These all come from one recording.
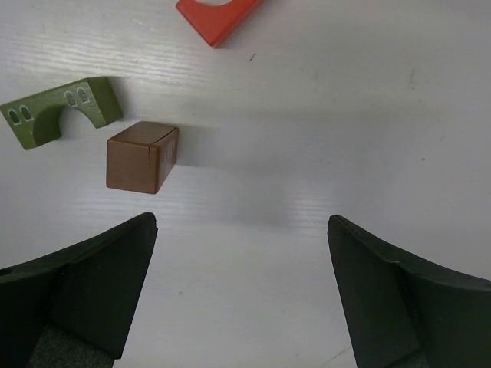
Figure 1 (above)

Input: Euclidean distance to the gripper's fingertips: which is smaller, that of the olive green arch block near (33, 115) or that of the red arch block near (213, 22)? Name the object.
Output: The red arch block.
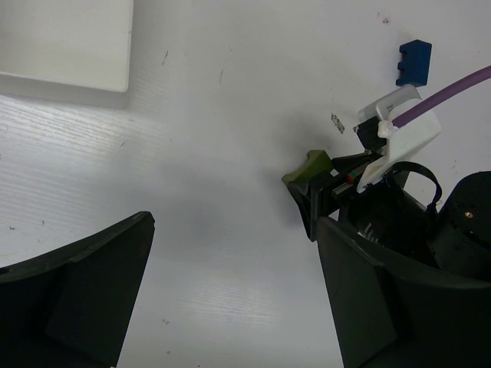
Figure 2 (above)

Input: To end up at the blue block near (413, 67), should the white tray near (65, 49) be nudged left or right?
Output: Right.
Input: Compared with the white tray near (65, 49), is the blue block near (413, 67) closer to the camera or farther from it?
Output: Farther.
